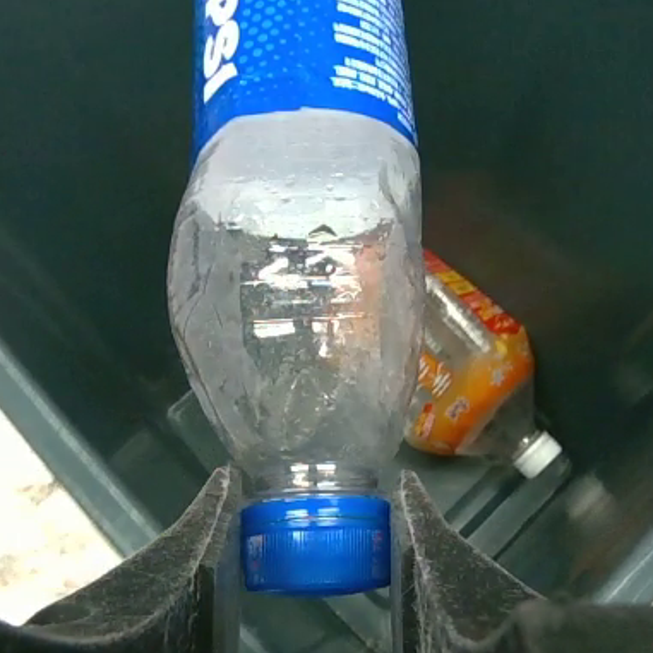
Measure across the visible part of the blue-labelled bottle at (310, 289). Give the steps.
Real size ≈ 5.4 cm
Endpoints: (168, 289), (422, 289)
Size in pixels = 422 - 168 = 254 px
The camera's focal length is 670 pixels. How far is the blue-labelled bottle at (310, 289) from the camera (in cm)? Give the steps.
Depth = focal length * real size / size in pixels = 670 * 5.4 / 254 = 14.2 cm
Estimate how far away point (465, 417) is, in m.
0.44
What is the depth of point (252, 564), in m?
0.12
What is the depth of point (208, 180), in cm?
14.1
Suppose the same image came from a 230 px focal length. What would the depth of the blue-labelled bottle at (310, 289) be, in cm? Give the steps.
Depth = focal length * real size / size in pixels = 230 * 5.4 / 254 = 4.9 cm
